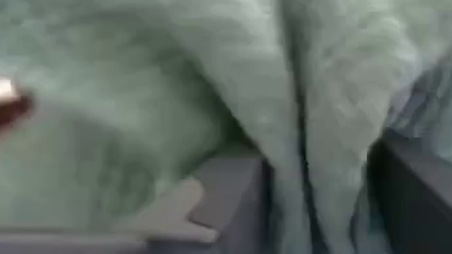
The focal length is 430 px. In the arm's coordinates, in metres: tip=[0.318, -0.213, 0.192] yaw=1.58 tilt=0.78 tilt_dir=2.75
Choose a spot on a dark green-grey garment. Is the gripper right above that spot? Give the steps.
Dark green-grey garment: at (208, 15)
Where the gripper would land: (321, 153)
Gap right in the picture ≈ -0.035 m
Gap up in the picture ≈ 0.023 m
Picture right, in the arm's axes = (cos(yaw), sin(yaw)) = (cos(1.58), sin(1.58)) = (-0.009, 1.000)
Picture up, in the arm's axes = (-sin(yaw), cos(yaw)) = (-1.000, -0.009)
Move = gap right · picture right + gap up · picture up = -0.035 · (-0.009, 1.000) + 0.023 · (-1.000, -0.009) = (-0.023, -0.035) m
New position = tip + move = (0.318, -0.213) + (-0.023, -0.035) = (0.295, -0.248) m
Distance to move = √((-0.023)² + (-0.035)²) = 0.042 m
Lined up (within 0.02 m)? 0.042 ≥ 0.02, so no
